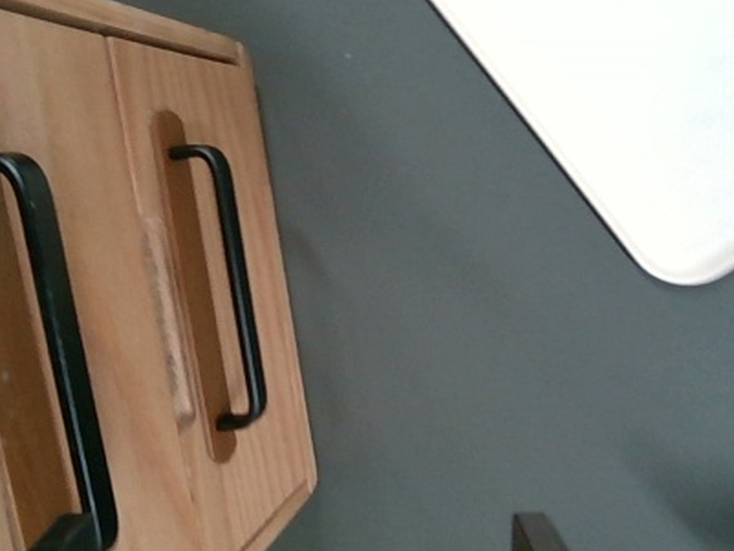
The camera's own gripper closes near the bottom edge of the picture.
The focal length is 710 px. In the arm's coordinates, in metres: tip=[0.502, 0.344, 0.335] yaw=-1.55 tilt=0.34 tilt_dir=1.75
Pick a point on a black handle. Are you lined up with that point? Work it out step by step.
Black handle: pixel (189, 151)
Where the gripper would land: (500, 270)
Gap right in the image ≈ -0.158 m
Gap up in the image ≈ 0.085 m
Image right, in the arm's axes = (cos(yaw), sin(yaw)) = (cos(-1.55), sin(-1.55)) = (0.021, -1.000)
Image up, in the arm's axes = (-sin(yaw), cos(yaw)) = (1.000, 0.021)
Move = gap right × image right + gap up × image up = -0.158 × (0.021, -1.000) + 0.085 × (1.000, 0.021) = (0.082, 0.160) m
New position = tip + move = (0.502, 0.344) + (0.082, 0.160) = (0.584, 0.504) m
Length of the move = √(0.082² + 0.160²) = 0.180 m
Lined up (within 0.02 m)? 0.180 ≥ 0.02, so no
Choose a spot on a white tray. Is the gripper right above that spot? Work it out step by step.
White tray: pixel (692, 17)
Where the gripper would land: (500, 270)
Gap right in the image ≈ 0.110 m
Gap up in the image ≈ 0.157 m
Image right, in the arm's axes = (cos(yaw), sin(yaw)) = (cos(-1.55), sin(-1.55)) = (0.021, -1.000)
Image up, in the arm's axes = (-sin(yaw), cos(yaw)) = (1.000, 0.021)
Move = gap right × image right + gap up × image up = 0.110 × (0.021, -1.000) + 0.157 × (1.000, 0.021) = (0.159, -0.107) m
New position = tip + move = (0.502, 0.344) + (0.159, -0.107) = (0.661, 0.237) m
Length of the move = √(0.159² + (-0.107)²) = 0.192 m
Lined up (within 0.02 m)? 0.192 ≥ 0.02, so no
